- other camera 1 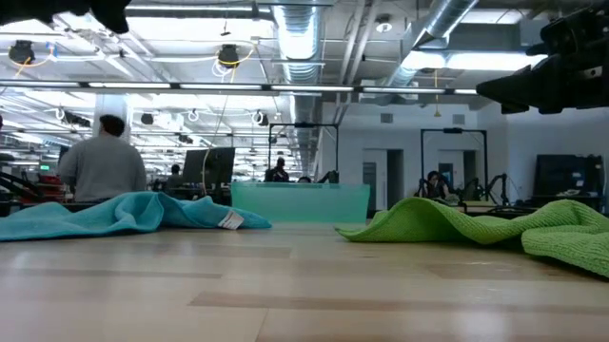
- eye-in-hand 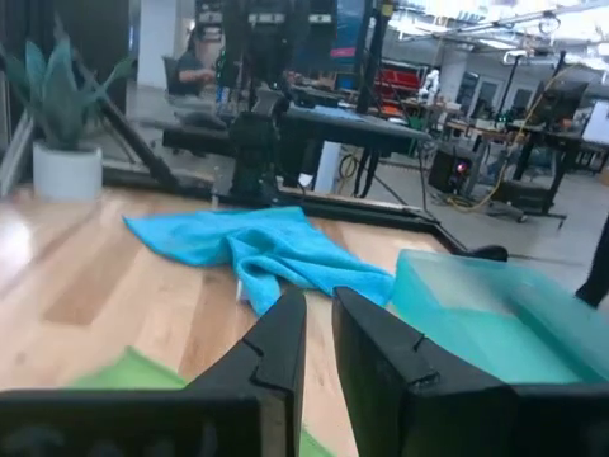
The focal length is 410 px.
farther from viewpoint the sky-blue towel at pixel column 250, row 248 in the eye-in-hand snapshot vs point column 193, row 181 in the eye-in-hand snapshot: point column 193, row 181 in the eye-in-hand snapshot
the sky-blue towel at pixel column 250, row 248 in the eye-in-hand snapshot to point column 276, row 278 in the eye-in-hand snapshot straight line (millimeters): 51
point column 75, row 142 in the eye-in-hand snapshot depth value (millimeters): 607
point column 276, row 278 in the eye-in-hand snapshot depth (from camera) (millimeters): 498
